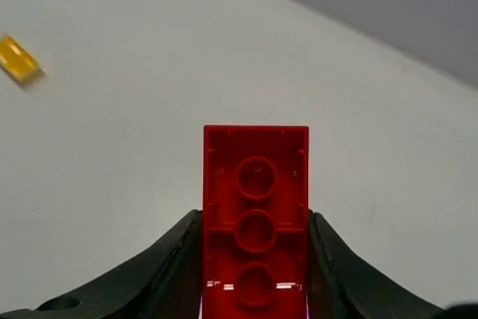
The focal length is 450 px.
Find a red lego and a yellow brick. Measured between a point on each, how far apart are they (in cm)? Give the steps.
Red lego: pixel (256, 164), depth ≈ 13.6 cm
Yellow brick: pixel (17, 62), depth ≈ 53.8 cm
Difference in the image plane ≈ 33.0 cm
Depth difference = 53.8 - 13.6 = 40.2 cm
Straight-line distance = sqrt(difference in the image plane^2 + depth difference^2) = sqrt(33.0^2 + 40.2^2) = 52.0 cm
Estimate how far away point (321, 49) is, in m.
0.600
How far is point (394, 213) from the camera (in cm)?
51.9
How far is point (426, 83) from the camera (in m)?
0.590
